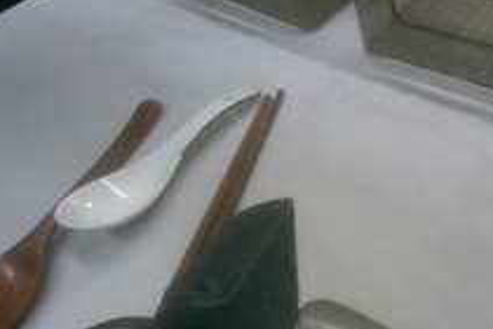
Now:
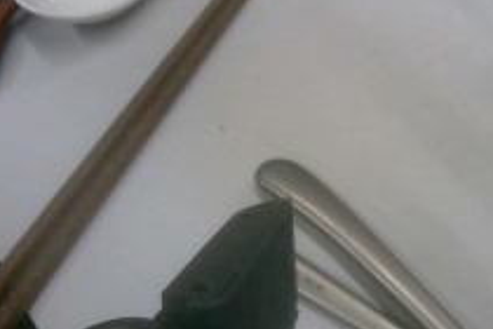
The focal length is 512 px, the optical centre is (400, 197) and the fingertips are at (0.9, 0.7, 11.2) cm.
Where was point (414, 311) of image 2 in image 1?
out of view
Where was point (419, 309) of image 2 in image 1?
out of view
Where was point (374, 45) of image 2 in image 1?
[369, 183]
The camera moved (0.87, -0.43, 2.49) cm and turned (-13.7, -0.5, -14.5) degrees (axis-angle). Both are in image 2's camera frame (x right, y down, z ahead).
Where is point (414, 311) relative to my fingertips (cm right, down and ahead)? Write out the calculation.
Same point in image 1: out of view, so can't triangulate
Estimated depth ~ 17.6 cm
Right of the camera = (x - centre x) * depth / focal length = (414 - 400) * 17.6 / 512 = 0.5 cm
Down from the camera = (y - centre y) * depth / focal length = (311 - 197) * 17.6 / 512 = 3.9 cm
From the fingertips = (right, down, depth) - fingertips = (0.5, 3.9, 17.6) - (0.9, 0.7, 11.2) = (-0.4, 3.2, 6.4) cm
Between the fingers? no
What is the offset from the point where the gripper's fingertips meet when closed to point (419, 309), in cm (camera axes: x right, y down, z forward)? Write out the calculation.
Same point in image 1: out of view, so can't triangulate
Estimated depth ~ 17.6 cm
Right of the camera = (x - centre x) * depth / focal length = (419 - 400) * 17.6 / 512 = 0.7 cm
Down from the camera = (y - centre y) * depth / focal length = (309 - 197) * 17.6 / 512 = 3.9 cm
From the fingertips = (right, down, depth) - fingertips = (0.7, 3.9, 17.6) - (0.9, 0.7, 11.2) = (-0.2, 3.2, 6.4) cm
Between the fingers? no
